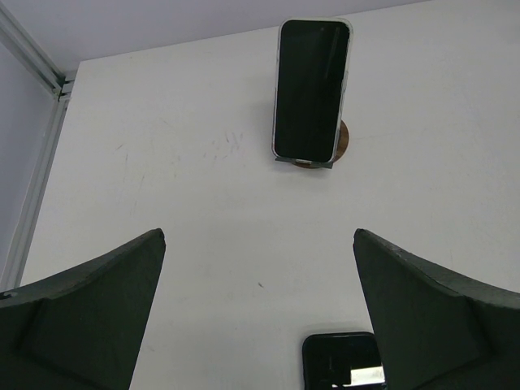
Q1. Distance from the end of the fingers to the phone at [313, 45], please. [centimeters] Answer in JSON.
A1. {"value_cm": 25.2}

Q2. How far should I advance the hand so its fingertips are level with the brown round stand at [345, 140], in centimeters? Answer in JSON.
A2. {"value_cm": 23.9}

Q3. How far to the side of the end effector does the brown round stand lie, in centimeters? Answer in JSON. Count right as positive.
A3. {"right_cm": 11.0}

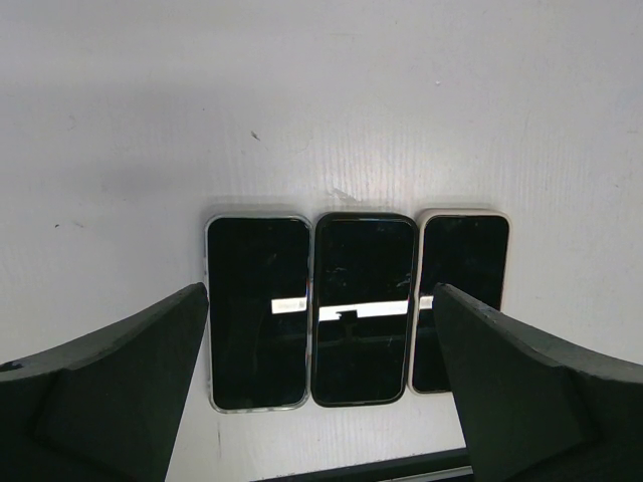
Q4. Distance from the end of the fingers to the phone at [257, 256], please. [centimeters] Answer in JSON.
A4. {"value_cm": 13.0}

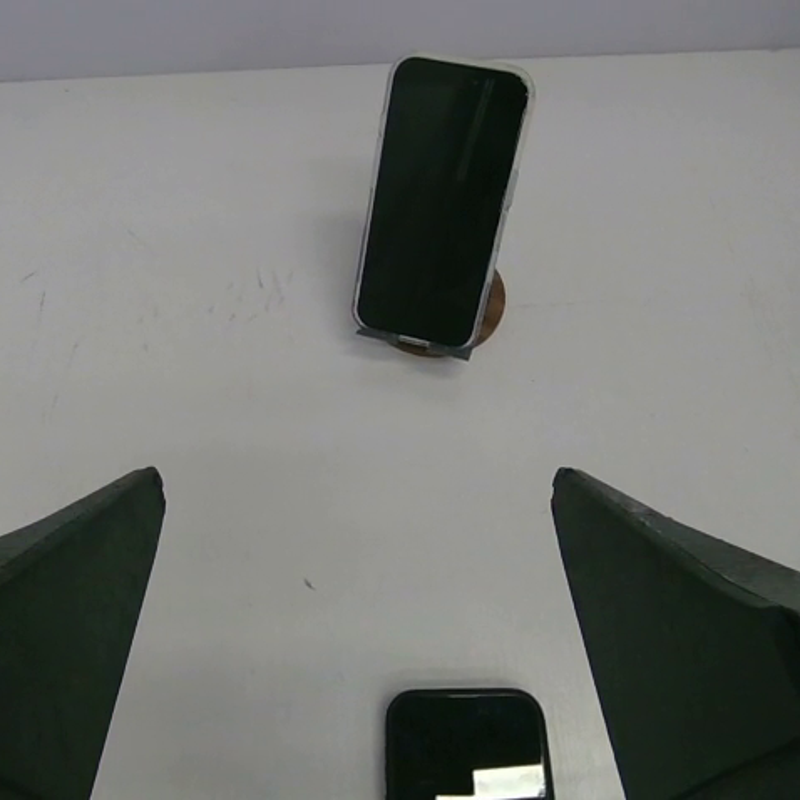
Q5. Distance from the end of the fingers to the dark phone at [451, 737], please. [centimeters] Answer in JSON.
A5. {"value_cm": 21.0}

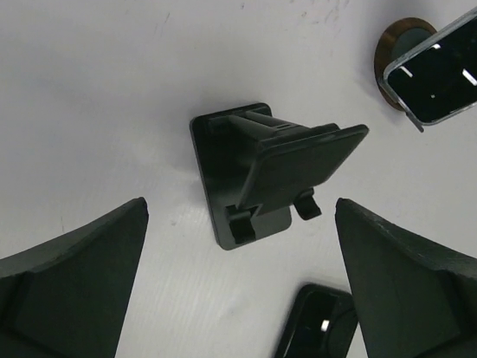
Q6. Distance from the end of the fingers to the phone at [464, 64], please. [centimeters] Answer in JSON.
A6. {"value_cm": 24.5}

